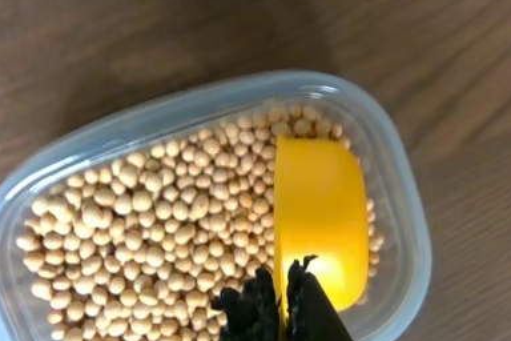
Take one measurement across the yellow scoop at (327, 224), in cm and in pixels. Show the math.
Real size ≈ 3.0 cm
Edges: (274, 224), (369, 224)
Size in the image = 369 - 274 = 95 px
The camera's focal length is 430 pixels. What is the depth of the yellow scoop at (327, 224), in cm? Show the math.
Distance = focal length · real size / size in the image = 430 · 3.0 / 95 = 13.6 cm
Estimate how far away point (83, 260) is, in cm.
16.2
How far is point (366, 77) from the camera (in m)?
0.24
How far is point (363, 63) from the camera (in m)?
0.24
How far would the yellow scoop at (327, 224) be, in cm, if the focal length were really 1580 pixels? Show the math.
Distance = focal length · real size / size in the image = 1580 · 3.0 / 95 = 49.9 cm
